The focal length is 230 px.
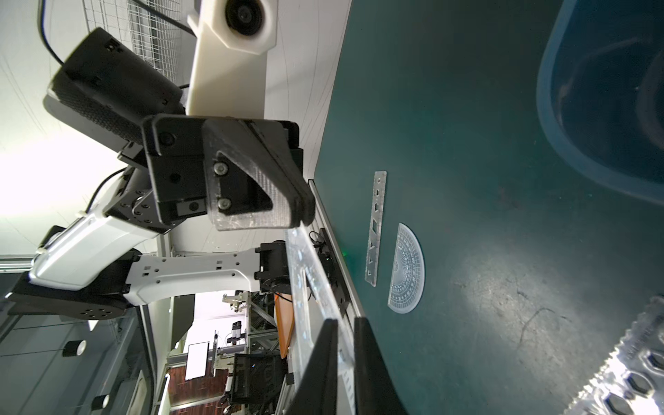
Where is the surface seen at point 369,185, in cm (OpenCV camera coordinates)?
(5.6, -2.9, 36.7)

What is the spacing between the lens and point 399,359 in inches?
10.70

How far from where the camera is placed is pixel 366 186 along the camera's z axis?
14.74 inches

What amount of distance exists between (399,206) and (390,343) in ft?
0.518

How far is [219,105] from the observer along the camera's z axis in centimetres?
14.5

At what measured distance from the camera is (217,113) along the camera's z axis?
0.483 ft

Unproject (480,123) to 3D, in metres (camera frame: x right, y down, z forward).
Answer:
(0.131, -0.068, 0.207)

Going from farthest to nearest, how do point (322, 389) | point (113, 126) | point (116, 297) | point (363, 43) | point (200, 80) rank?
1. point (363, 43)
2. point (116, 297)
3. point (113, 126)
4. point (200, 80)
5. point (322, 389)

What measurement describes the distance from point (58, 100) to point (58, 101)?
0.061ft

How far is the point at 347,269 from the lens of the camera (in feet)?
1.342

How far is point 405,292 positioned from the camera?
273mm

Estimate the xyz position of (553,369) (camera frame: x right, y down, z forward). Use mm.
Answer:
(139, 98, 147)

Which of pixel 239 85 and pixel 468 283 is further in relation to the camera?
pixel 468 283

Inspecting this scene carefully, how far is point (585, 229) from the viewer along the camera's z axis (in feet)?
0.458

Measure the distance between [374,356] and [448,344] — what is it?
0.612ft

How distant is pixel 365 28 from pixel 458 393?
0.519m

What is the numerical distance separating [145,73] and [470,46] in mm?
286

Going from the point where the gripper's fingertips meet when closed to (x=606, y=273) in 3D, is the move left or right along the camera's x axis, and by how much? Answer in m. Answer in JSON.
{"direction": "right", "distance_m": 0.148}

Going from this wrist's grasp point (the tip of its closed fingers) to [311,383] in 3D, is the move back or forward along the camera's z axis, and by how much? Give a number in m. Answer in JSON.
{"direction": "back", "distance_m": 0.031}

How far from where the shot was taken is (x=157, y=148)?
0.126m

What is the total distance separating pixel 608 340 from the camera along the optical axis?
12.7cm

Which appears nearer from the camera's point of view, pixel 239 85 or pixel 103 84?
pixel 239 85

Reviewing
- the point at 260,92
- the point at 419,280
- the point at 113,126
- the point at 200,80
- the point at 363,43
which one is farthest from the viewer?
the point at 363,43

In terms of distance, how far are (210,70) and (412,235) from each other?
0.237m

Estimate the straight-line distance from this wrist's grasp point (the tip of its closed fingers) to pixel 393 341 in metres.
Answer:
0.227

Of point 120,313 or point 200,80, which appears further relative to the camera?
point 120,313

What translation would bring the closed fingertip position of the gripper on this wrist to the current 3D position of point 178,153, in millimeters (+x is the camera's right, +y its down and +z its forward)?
(-94, -79, 39)
